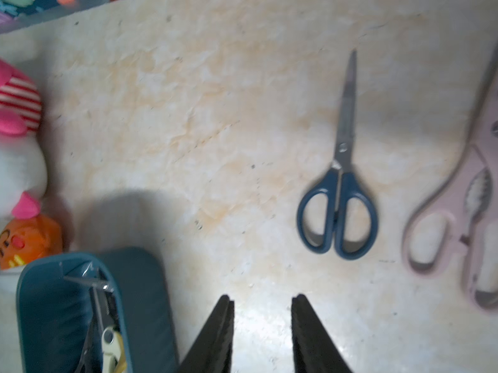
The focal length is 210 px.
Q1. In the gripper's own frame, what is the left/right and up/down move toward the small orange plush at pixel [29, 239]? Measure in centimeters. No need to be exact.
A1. Left: 27 centimeters, down: 8 centimeters

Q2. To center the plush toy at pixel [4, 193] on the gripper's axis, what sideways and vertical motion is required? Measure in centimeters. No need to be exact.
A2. Left: 29 centimeters, down: 3 centimeters

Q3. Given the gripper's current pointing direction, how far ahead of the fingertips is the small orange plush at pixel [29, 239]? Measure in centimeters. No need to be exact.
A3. 14 centimeters

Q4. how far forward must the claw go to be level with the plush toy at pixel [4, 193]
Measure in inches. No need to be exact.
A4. 6 inches

